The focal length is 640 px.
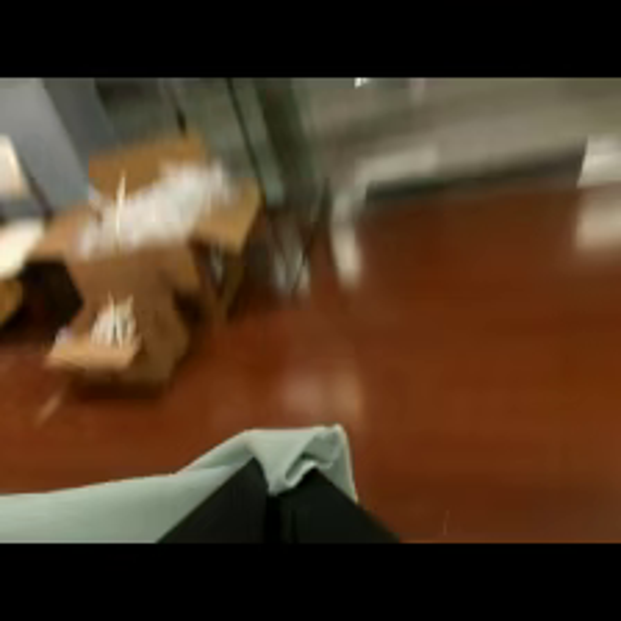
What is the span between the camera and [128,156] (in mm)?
1321

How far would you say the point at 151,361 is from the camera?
1094mm

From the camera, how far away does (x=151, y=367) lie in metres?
1.091

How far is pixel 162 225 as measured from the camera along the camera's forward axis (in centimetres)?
111.2

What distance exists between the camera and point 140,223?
1.111 metres

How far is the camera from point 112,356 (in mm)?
1103
